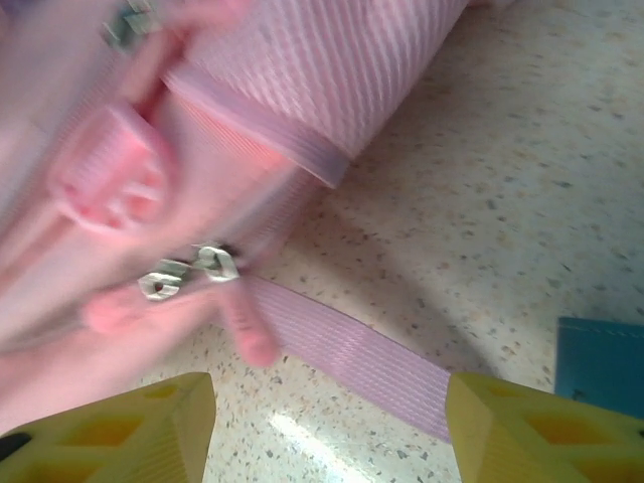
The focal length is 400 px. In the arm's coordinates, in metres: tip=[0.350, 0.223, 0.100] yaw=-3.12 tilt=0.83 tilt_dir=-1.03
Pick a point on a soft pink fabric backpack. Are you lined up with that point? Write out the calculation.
Soft pink fabric backpack: at (173, 130)
Where the gripper would land, going straight down: (413, 371)
Gap right in the picture ≈ -0.040 m
Gap up in the picture ≈ 0.070 m
Picture right, in the arm's axes = (cos(yaw), sin(yaw)) = (cos(-3.12), sin(-3.12)) = (-1.000, -0.022)
Picture up, in the arm's axes = (-sin(yaw), cos(yaw)) = (0.022, -1.000)
Move = gap right · picture right + gap up · picture up = -0.040 · (-1.000, -0.022) + 0.070 · (0.022, -1.000) = (0.042, -0.069) m
Target = tip + move = (0.350, 0.223) + (0.042, -0.069) = (0.392, 0.154) m
Length of the move = √(0.042² + (-0.069)²) = 0.081 m
Lined up (within 0.02 m)? 0.081 ≥ 0.02, so no
